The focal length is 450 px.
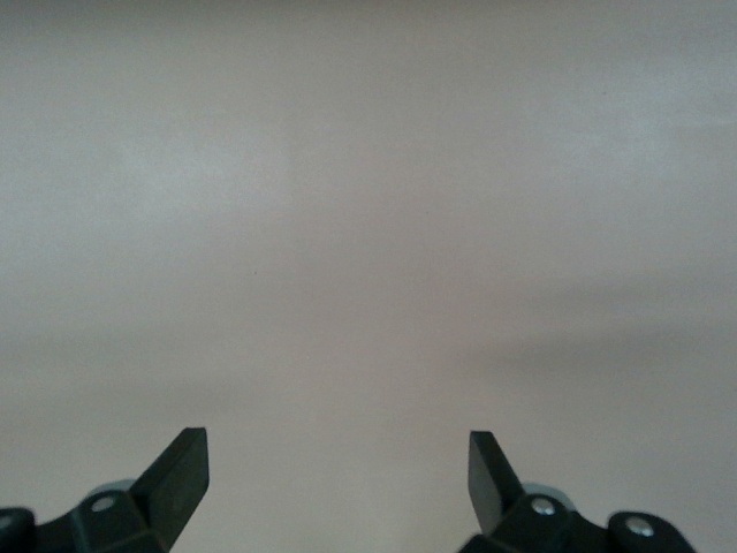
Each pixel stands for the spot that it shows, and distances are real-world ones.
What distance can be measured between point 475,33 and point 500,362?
15.43 inches

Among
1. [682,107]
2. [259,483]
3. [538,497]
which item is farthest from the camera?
[259,483]

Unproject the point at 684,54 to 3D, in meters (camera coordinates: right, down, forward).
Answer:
(0.353, -0.252, 0.497)

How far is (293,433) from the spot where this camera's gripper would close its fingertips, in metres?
0.463

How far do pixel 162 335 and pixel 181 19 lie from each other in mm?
388

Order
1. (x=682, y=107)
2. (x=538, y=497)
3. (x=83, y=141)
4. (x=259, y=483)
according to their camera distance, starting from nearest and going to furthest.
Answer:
(x=538, y=497), (x=682, y=107), (x=83, y=141), (x=259, y=483)

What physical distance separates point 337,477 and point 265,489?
0.102 m

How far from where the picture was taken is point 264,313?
56.9cm

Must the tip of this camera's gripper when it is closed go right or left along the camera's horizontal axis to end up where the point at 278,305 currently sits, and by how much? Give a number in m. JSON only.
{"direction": "left", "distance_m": 0.108}

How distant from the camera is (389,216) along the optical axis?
1.779 feet

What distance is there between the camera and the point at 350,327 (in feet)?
1.856

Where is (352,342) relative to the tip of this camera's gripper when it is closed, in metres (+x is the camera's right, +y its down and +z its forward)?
(-0.013, 0.022, 0.405)

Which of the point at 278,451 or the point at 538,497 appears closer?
the point at 538,497

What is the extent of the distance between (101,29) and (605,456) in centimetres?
81.9

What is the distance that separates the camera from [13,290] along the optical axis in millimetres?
581

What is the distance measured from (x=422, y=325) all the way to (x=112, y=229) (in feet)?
1.348

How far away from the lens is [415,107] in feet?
1.709

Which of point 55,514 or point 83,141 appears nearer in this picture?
point 83,141

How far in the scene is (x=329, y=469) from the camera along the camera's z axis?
1.961 feet

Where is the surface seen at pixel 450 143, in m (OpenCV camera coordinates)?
(0.094, -0.159, 0.525)

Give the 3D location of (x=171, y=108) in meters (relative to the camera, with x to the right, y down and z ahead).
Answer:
(-0.242, -0.205, 0.535)

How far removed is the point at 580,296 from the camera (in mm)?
545

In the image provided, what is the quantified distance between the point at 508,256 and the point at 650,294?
0.590ft

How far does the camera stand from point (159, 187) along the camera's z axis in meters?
0.551

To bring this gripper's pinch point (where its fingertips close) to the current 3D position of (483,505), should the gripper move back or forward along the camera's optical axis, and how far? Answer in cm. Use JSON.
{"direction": "back", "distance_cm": 3.4}

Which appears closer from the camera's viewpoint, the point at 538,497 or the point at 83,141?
the point at 538,497

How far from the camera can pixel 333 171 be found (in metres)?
0.537
